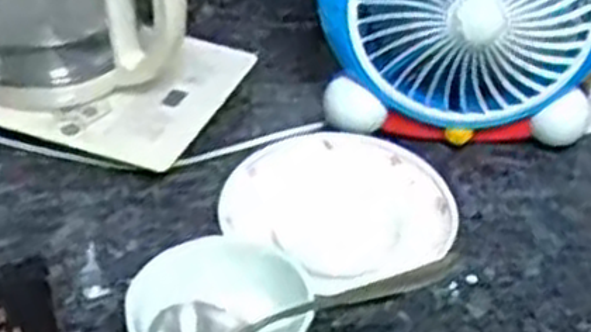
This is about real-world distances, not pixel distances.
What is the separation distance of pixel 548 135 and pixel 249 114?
25.8 cm

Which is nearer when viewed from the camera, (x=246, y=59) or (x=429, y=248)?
(x=429, y=248)

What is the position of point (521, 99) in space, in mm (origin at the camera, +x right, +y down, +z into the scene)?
(185, -55, 810)

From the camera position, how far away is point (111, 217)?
0.783 meters

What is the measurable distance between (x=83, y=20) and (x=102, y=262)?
22.9 cm

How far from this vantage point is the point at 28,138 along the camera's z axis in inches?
32.40

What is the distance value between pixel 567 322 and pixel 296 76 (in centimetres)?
40.0

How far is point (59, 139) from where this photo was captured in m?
0.816

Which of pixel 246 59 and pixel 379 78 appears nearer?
pixel 379 78

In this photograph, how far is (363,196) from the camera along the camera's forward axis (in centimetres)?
76.7

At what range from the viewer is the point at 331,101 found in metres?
0.839

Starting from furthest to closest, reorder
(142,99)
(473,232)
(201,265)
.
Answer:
(142,99) > (473,232) > (201,265)

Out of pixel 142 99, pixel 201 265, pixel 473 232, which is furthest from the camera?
pixel 142 99

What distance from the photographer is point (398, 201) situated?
75.9 cm

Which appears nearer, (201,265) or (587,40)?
(201,265)

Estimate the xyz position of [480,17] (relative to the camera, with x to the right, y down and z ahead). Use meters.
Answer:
(0.142, -0.114, 0.762)

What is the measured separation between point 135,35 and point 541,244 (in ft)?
1.183

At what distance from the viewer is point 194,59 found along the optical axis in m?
0.880

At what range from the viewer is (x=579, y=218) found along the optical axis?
795 mm

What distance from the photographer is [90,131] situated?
820mm

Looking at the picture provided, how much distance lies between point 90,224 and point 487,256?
299 mm

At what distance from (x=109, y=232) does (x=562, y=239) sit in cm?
34.6

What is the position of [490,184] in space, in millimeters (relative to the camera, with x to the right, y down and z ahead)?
(161, 16, 825)
